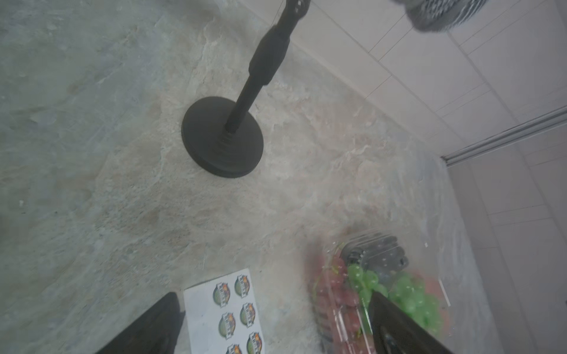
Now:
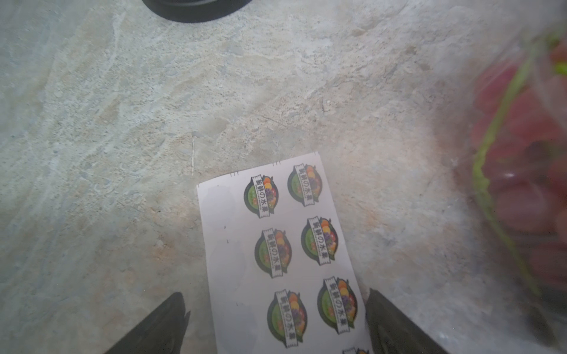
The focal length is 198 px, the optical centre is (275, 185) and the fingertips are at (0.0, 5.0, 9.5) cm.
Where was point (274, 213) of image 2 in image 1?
[228, 303]
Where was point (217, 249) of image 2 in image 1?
[197, 330]
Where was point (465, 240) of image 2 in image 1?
[307, 313]
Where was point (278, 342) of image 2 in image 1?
out of view
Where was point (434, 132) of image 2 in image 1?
[304, 265]
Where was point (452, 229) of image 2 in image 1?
[304, 308]
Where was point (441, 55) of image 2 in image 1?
[311, 232]
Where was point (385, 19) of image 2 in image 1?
[296, 209]
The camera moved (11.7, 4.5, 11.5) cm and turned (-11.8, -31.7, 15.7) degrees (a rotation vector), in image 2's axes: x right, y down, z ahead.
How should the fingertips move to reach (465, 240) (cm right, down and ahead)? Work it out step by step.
Match in image 1: (307, 313)
Lens distortion: small, but non-square pixels can throw off triangulation
Depth by eye ≈ 9.7 cm
Right of the camera ≈ 9.3 cm
Down from the camera ≈ 2.5 cm
From the fingertips = (right, down, depth) - fingertips = (9.3, 2.5, 9.7) - (0.0, 5.0, 9.5) = (9.3, -2.5, 0.2) cm
Between the fingers? no
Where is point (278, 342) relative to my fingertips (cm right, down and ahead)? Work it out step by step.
Match in image 1: out of view, so can't triangulate
Depth by eye ≈ 9.4 cm
Right of the camera ≈ 0.1 cm
Down from the camera ≈ 7.0 cm
From the fingertips = (right, down, depth) - fingertips = (0.1, 7.0, 9.4) - (0.0, 5.0, 9.5) = (0.1, 2.0, -0.1) cm
Between the fingers? maybe
